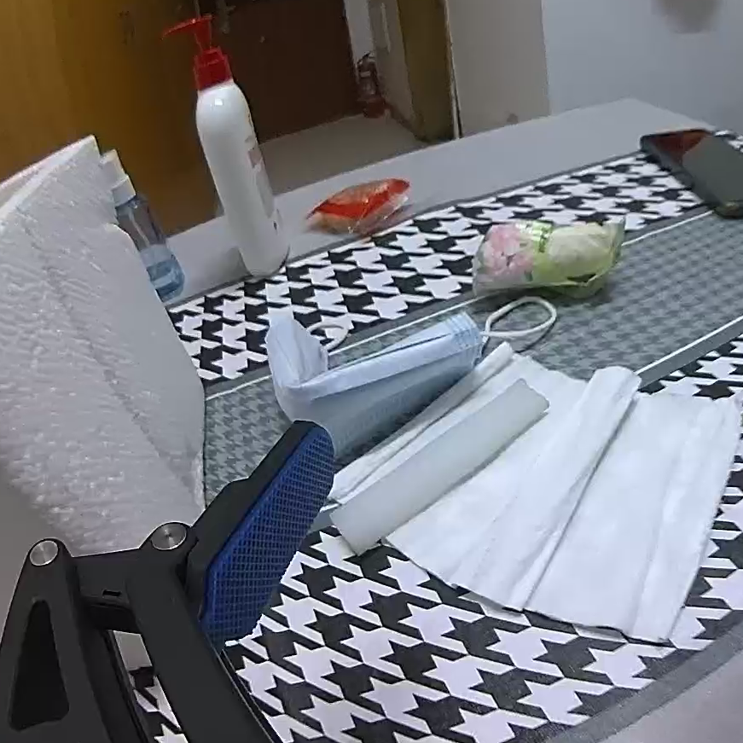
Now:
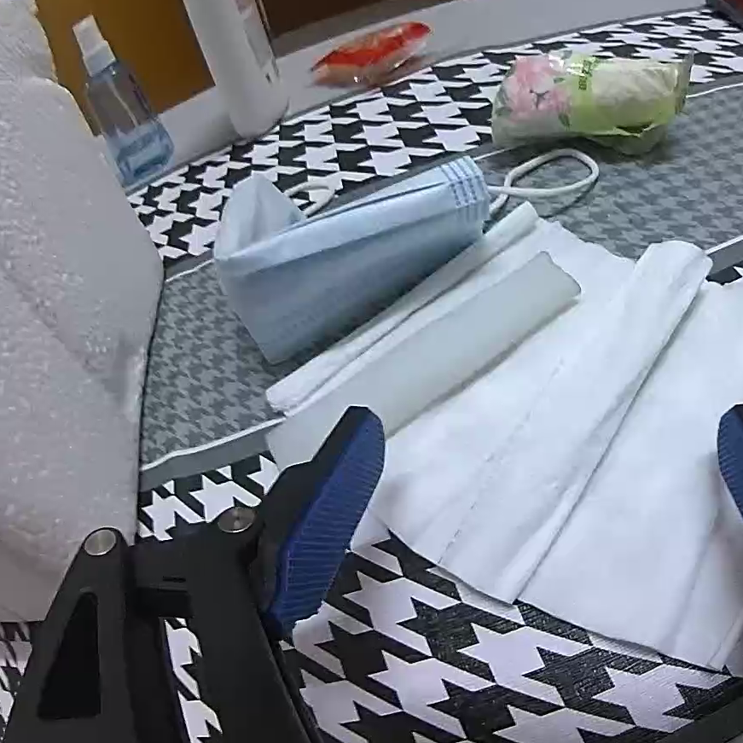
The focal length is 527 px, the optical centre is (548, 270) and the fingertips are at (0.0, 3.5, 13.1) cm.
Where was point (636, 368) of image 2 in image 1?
[590, 456]
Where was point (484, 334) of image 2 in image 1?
[482, 439]
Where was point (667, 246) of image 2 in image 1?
[608, 371]
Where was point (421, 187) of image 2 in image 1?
[434, 336]
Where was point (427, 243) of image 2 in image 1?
[438, 376]
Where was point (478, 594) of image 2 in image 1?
[498, 607]
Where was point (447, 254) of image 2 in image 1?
[450, 383]
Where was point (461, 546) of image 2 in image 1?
[483, 576]
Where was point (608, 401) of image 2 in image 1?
[572, 479]
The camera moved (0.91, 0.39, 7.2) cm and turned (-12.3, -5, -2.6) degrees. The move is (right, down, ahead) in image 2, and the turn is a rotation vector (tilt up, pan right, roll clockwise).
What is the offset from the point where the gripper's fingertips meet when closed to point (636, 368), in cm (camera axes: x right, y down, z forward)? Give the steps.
Same point in image 1: (590, 456)
Lens distortion: too large to triangulate
Estimated depth: about 14.6 cm
Right of the camera = (x - centre x) * depth / focal length = (636 - 548) * 14.6 / 527 = 2.4 cm
Down from the camera = (y - centre y) * depth / focal length = (368 - 270) * 14.6 / 527 = 2.7 cm
From the fingertips = (right, down, depth) - fingertips = (2.4, 2.7, 14.6) - (0.0, 3.5, 13.1) = (2.4, -0.8, 1.5) cm
Between the fingers? no
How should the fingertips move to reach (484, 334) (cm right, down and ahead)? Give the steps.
Same point in image 1: (482, 439)
Lens distortion: too large to triangulate
Estimated depth: about 16.0 cm
Right of the camera = (x - centre x) * depth / focal length = (484 - 548) * 16.0 / 527 = -1.9 cm
Down from the camera = (y - centre y) * depth / focal length = (334 - 270) * 16.0 / 527 = 1.9 cm
From the fingertips = (right, down, depth) - fingertips = (-1.9, 1.9, 16.0) - (0.0, 3.5, 13.1) = (-1.9, -1.6, 2.9) cm
Between the fingers? no
